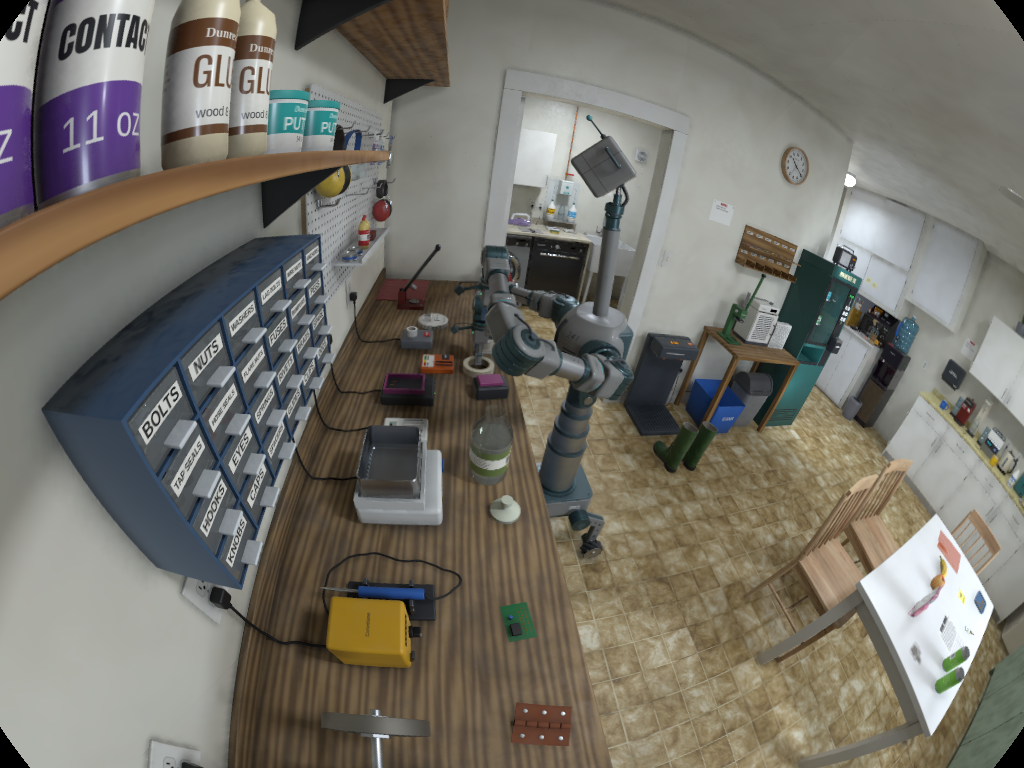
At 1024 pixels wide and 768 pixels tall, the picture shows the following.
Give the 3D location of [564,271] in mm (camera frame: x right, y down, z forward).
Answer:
(588, -1261, 4008)

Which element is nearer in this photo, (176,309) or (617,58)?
(176,309)

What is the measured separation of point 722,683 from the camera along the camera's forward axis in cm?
112.2

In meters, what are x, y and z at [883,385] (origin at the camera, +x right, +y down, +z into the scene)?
(4.427, 0.018, 2.843)

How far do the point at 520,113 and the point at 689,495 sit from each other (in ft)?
8.353

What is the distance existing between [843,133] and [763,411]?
8.624 ft

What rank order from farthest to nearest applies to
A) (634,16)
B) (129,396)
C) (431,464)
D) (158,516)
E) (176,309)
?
(634,16) > (431,464) > (176,309) > (158,516) > (129,396)

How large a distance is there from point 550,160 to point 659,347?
252.6 cm

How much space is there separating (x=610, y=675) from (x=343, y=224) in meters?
2.016

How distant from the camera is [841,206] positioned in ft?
11.251

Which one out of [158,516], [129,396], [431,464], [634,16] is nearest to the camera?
[129,396]

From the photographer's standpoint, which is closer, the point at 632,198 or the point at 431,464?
the point at 431,464

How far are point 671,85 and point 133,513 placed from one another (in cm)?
267.9

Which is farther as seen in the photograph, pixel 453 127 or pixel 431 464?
pixel 453 127

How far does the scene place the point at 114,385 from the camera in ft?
0.581

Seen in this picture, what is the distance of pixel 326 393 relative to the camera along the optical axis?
1038mm

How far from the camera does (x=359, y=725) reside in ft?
0.917

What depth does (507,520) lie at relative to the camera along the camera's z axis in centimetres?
82.2

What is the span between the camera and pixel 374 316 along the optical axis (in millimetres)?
1621

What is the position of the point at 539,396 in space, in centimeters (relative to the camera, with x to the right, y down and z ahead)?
(21.0, 9.5, 283.1)

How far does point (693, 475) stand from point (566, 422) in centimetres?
147.4

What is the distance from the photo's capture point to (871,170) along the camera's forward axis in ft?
6.678

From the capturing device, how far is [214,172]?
132 mm
